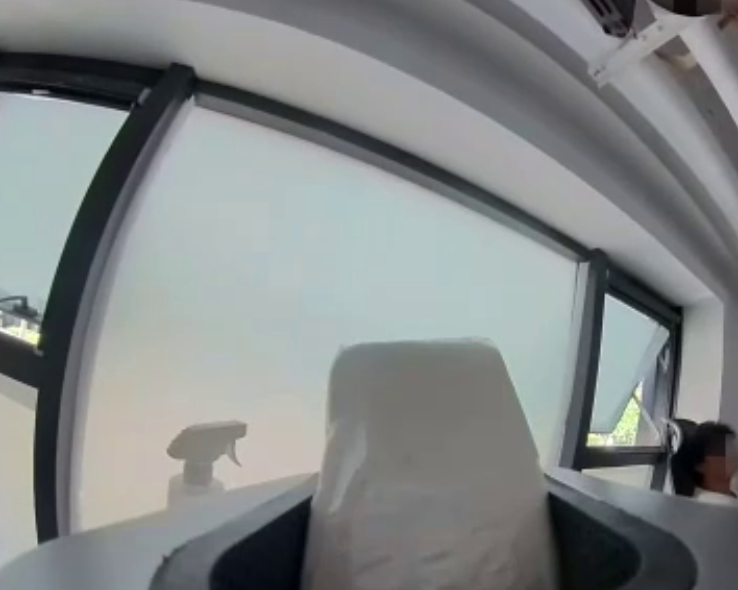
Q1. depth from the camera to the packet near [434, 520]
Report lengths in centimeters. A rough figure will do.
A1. Around 7 centimeters.

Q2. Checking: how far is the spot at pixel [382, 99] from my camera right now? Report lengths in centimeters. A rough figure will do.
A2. Around 77 centimeters.

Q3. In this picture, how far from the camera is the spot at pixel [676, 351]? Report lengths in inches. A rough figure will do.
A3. Around 47 inches.

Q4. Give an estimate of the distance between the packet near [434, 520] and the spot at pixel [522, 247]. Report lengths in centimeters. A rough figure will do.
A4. Around 122 centimeters.

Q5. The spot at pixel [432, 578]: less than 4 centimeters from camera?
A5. No.

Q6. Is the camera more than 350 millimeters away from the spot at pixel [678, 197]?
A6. Yes.

